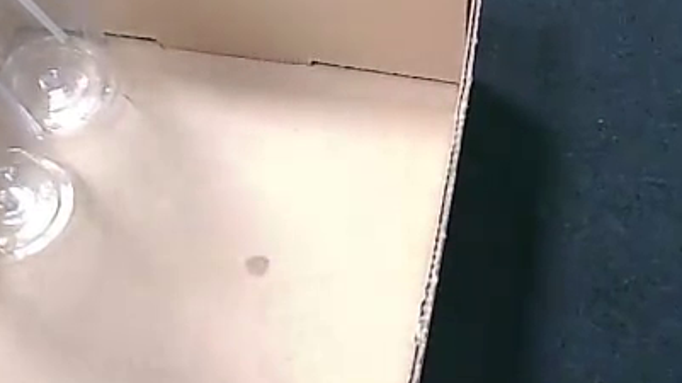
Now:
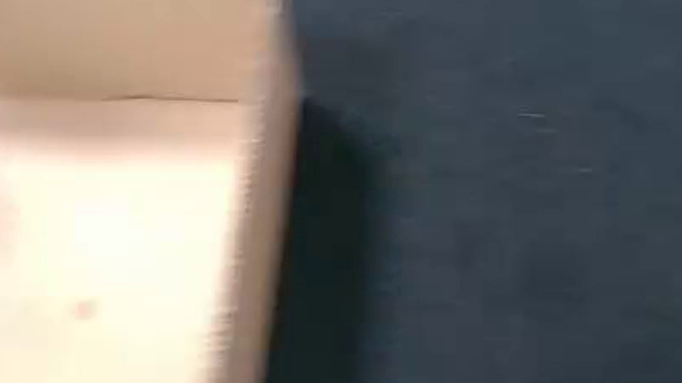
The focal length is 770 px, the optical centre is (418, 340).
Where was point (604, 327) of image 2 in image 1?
[677, 339]
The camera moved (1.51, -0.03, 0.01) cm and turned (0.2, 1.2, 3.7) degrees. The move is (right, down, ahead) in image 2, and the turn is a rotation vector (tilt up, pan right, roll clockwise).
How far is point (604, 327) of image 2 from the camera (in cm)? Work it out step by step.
In image 1: (677, 339)
Lens distortion: small
With the camera's turn undone = (677, 339) rotated by (-0.2, -1.2, -3.7) degrees = (659, 326)
Parallax in x = 659 − 604 = 55 px
Pixels from centre = 659 − 418 = 241 px
Depth = (focal length × move right − pixels from centre × move ahead) ÷ parallax = (770 × 1.51 − 241 × 0.01) ÷ 55 = (1162.7 − 2.41) ÷ 55 = 1160.29 ÷ 55 = 21.1 cm
